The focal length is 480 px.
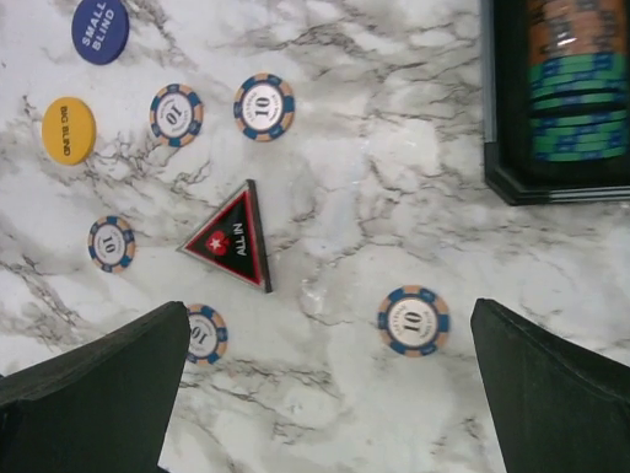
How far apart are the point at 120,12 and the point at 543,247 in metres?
0.31

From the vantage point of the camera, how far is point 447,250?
257 millimetres

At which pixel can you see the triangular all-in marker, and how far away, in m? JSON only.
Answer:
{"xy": [230, 238], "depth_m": 0.303}

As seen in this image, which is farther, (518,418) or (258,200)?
(258,200)

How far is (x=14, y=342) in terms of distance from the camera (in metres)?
0.40

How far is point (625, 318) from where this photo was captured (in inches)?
8.83

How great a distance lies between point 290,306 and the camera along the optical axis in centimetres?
29.7

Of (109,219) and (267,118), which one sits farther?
(109,219)

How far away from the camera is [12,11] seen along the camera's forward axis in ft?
1.23

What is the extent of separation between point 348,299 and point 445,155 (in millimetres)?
98

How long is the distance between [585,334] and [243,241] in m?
0.20

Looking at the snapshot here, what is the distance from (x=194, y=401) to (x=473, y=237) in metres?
0.21

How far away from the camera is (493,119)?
0.20 m

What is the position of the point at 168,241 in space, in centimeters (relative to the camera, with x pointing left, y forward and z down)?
(9.7, 33.0, 0.3)

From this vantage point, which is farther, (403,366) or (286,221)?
(286,221)

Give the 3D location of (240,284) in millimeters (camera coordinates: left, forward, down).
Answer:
(47, 310, 30)

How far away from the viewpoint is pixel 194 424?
330mm

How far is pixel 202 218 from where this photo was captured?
319mm
